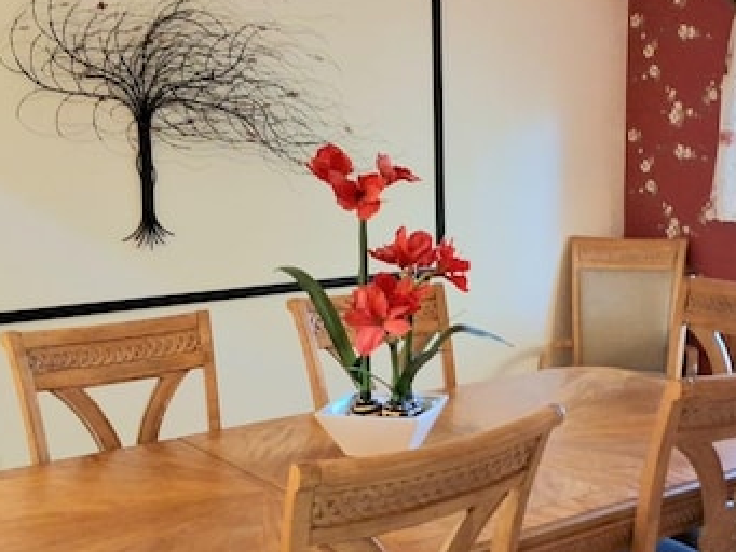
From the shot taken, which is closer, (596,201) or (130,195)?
(130,195)

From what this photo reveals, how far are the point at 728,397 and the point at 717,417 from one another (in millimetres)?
40

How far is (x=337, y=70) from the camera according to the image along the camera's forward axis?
3.83 m

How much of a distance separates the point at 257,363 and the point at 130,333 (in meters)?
1.31

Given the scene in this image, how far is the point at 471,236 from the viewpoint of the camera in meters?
4.23

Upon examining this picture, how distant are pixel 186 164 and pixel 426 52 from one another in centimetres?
106

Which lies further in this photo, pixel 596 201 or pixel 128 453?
pixel 596 201

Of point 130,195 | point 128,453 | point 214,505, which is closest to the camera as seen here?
point 214,505

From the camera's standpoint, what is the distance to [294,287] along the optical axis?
3.83 m

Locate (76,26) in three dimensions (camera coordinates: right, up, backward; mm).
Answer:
(-902, 777, -3348)

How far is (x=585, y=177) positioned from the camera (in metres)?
4.49

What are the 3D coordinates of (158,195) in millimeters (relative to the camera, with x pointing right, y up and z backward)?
(-692, 269, -3543)

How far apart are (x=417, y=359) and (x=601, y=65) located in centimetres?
277

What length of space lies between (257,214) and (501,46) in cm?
128

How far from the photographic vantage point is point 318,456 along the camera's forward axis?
222cm

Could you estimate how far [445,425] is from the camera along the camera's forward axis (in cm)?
242

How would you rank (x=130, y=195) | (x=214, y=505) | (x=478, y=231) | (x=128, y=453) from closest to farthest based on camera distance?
(x=214, y=505), (x=128, y=453), (x=130, y=195), (x=478, y=231)

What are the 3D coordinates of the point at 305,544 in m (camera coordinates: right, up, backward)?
(-0.08, -0.36, -1.39)

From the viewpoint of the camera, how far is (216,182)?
3642 millimetres

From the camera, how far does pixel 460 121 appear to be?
13.6 feet

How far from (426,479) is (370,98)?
2.64m

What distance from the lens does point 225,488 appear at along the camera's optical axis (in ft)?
6.68

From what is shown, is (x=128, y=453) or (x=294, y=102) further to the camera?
(x=294, y=102)
